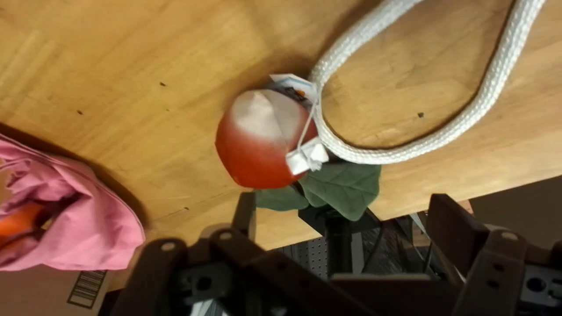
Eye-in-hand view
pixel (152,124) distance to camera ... 304mm.
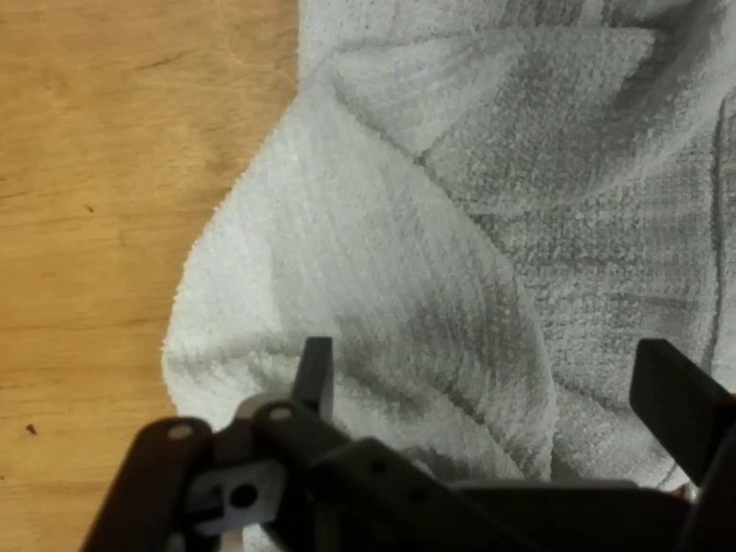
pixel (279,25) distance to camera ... 185mm.
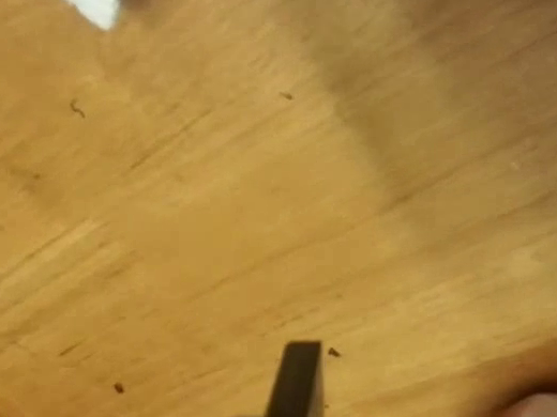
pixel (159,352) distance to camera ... 301mm.
